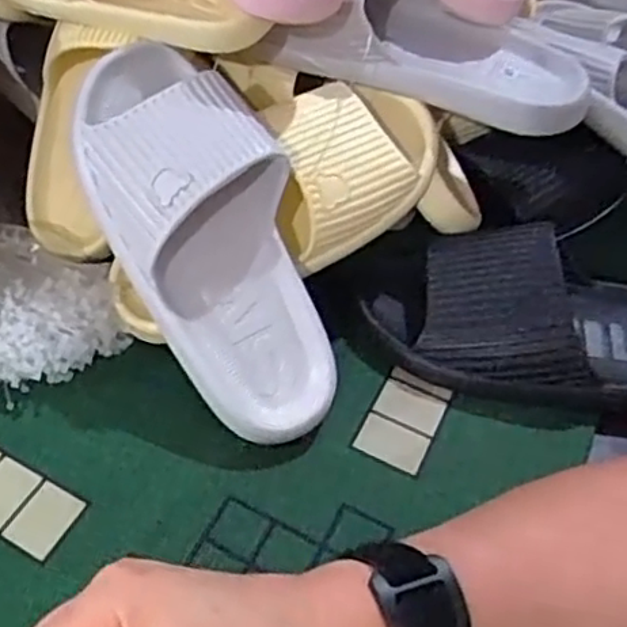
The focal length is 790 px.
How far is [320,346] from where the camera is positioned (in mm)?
487

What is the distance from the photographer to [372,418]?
505mm

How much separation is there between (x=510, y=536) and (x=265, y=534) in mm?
138

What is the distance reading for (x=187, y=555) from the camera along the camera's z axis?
0.434 meters

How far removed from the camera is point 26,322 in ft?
1.561

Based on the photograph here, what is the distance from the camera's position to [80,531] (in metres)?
0.435

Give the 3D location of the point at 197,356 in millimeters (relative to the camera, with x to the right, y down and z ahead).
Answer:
(-70, 25, 471)

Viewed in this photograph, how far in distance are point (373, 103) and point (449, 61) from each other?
0.060 metres

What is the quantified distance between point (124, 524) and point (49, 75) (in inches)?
12.40

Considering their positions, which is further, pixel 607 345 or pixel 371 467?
pixel 607 345

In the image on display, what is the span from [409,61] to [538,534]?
1.019 ft

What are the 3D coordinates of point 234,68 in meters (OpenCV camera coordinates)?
(-0.060, -0.184, 0.577)

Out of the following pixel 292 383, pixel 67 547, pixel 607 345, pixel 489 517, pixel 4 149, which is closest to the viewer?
pixel 489 517

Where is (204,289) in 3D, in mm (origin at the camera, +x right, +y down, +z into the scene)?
(-67, -15, 480)

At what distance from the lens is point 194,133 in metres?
0.456

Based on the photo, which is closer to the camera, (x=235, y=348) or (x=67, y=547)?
(x=67, y=547)

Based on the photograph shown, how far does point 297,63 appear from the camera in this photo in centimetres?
55.1

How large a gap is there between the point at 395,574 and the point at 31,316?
0.270 meters

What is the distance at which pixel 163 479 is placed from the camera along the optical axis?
1.508 feet

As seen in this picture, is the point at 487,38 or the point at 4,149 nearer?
the point at 487,38

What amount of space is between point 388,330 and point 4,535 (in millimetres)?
271

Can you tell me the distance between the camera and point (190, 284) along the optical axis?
478 millimetres

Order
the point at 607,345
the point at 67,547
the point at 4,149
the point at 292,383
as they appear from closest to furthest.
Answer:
the point at 67,547 < the point at 292,383 < the point at 607,345 < the point at 4,149
